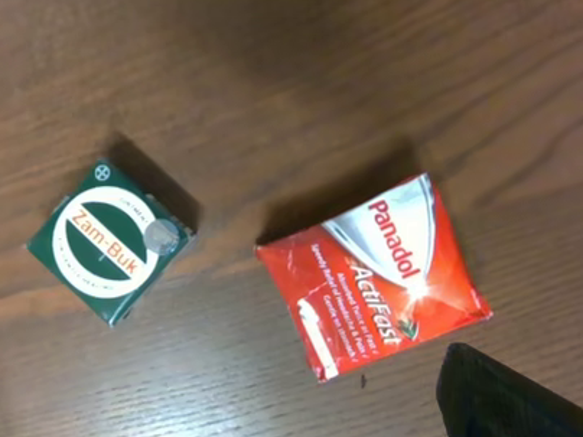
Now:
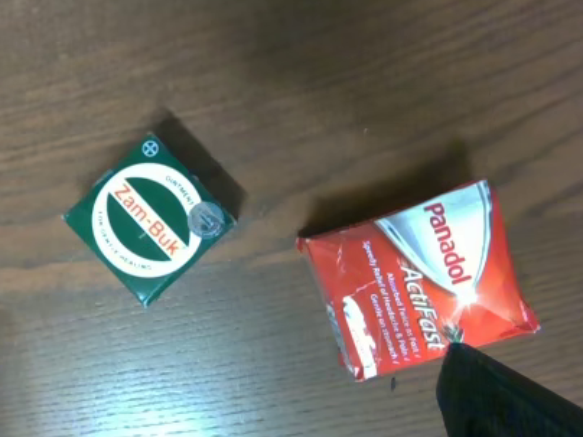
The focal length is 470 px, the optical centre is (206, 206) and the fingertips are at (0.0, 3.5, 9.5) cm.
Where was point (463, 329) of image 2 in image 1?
[417, 322]
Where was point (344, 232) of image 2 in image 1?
[293, 237]
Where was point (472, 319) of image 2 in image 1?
[425, 311]
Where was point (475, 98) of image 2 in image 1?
[415, 94]
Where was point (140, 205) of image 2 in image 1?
[97, 228]
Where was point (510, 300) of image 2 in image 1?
[460, 289]
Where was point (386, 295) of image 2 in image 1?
[338, 295]
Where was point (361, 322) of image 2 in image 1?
[317, 323]
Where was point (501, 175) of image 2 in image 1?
[449, 166]
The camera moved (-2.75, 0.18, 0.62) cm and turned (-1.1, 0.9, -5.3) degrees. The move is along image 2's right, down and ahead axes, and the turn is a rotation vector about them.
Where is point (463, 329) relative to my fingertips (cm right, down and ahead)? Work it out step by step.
In image 1: (417, 322)
Lens distortion: small
Without the rotation = (417, 322) rotated by (1.1, -0.9, 5.3) degrees = (396, 330)
Parallax in x = 396 - 463 = -67 px
Pixels from centre = 396 - 206 = 190 px
Depth = (focal length * move right - pixels from centre * move ahead) / parallax = (470 * (-2.75) - 190 * 0.62) / (-67) = (-1292.5 - 117.8) / (-67) = -1410.3 / (-67) = 21.0 cm
Right of the camera = (x - centre x) * depth / focal length = (463 - 206) * 21.0 / 470 = 11.5 cm
Down from the camera = (y - centre y) * depth / focal length = (329 - 206) * 21.0 / 470 = 5.5 cm
From the fingertips = (right, down, depth) - fingertips = (11.5, 5.5, 21.0) - (0.0, 3.5, 9.5) = (11.5, 2.0, 11.5) cm
Between the fingers? no
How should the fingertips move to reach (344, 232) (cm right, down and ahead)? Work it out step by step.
In image 1: (293, 237)
Lens distortion: small
Without the rotation = (293, 237) rotated by (1.1, -0.9, 5.3) degrees = (282, 235)
Parallax in x = 282 - 344 = -62 px
Pixels from centre = 282 - 206 = 76 px
Depth = (focal length * move right - pixels from centre * move ahead) / parallax = (470 * (-2.75) - 76 * 0.62) / (-62) = (-1292.5 - 47.12) / (-62) = -1339.62 / (-62) = 21.6 cm
Right of the camera = (x - centre x) * depth / focal length = (344 - 206) * 21.6 / 470 = 6.3 cm
Down from the camera = (y - centre y) * depth / focal length = (232 - 206) * 21.6 / 470 = 1.2 cm
From the fingertips = (right, down, depth) - fingertips = (6.3, 1.2, 21.6) - (0.0, 3.5, 9.5) = (6.3, -2.3, 12.1) cm
Between the fingers? no
